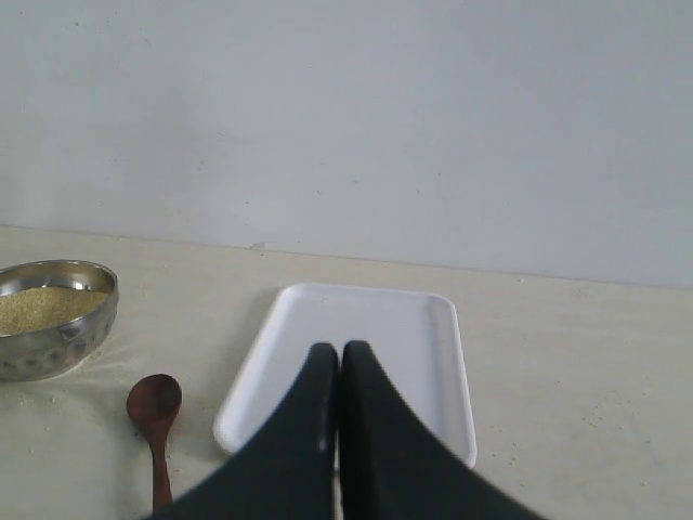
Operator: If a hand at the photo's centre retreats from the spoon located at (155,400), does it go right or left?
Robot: Right.
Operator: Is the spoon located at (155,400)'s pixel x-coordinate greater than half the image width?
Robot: No.
